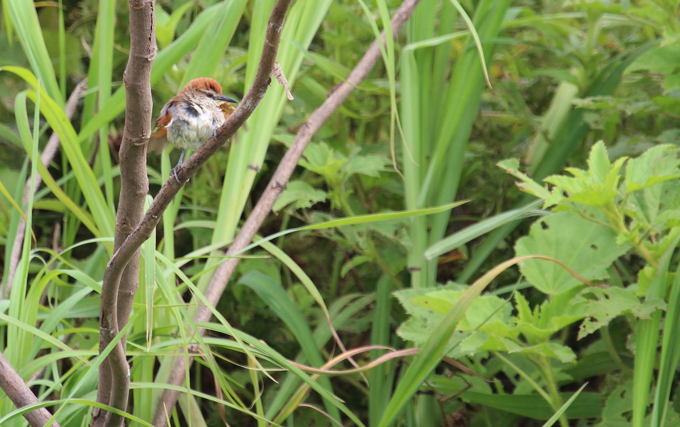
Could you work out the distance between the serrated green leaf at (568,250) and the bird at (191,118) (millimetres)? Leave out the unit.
361
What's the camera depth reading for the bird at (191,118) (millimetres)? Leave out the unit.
748
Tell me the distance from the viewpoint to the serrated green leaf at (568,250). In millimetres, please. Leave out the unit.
857
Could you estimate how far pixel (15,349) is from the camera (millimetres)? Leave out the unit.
763
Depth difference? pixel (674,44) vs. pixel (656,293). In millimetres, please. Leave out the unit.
148
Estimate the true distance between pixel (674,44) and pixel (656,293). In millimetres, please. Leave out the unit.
286
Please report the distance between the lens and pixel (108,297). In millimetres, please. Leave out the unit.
645
